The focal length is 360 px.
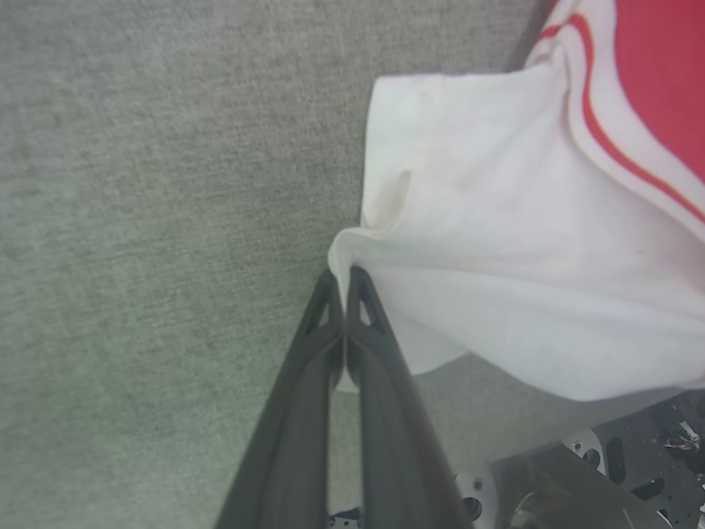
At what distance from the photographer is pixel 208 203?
3.58 inches

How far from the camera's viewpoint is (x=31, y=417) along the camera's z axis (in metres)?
0.096

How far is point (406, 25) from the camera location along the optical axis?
89mm

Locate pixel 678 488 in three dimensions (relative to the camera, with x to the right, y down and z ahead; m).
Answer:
(0.386, 0.267, 0.403)

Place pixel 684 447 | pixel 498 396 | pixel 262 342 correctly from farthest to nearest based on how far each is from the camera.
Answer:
pixel 684 447, pixel 498 396, pixel 262 342

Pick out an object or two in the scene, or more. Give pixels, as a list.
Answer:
- white sleeve (515, 265)

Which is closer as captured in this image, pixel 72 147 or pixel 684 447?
pixel 72 147

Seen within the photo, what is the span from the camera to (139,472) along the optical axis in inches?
4.19

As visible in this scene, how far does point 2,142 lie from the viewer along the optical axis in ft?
0.264

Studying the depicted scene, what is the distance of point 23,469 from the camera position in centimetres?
10.0

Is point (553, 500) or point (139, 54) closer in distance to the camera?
point (139, 54)

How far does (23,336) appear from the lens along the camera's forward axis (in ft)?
0.298

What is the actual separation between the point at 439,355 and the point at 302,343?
5.6 cm

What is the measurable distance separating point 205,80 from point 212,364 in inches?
2.91

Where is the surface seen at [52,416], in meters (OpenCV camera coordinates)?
(-0.082, 0.041, 0.097)

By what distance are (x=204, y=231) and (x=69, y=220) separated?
0.104 feet

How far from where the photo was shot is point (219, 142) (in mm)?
88

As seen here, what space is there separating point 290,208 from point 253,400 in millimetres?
57
